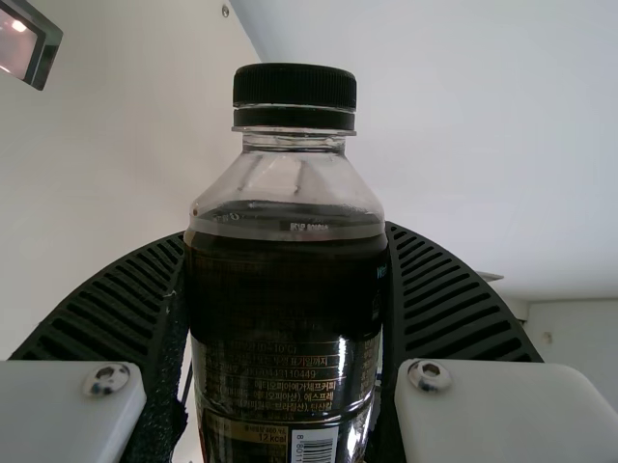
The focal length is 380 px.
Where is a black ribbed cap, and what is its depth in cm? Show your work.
Pixel: (324, 87)
Edges: (293, 126), (296, 64)
Span in pixels = sqrt((296 - 293)**2 + (126 - 64)**2) = 62 px
True span ~ 1.6 cm
Distance from the camera = focal length * true span / span in pixels = 380 * 1.6 / 62 = 9.8 cm
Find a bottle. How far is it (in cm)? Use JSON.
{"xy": [286, 238], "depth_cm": 9.4}
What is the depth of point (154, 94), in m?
0.392
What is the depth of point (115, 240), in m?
0.379
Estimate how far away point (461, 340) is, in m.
0.079
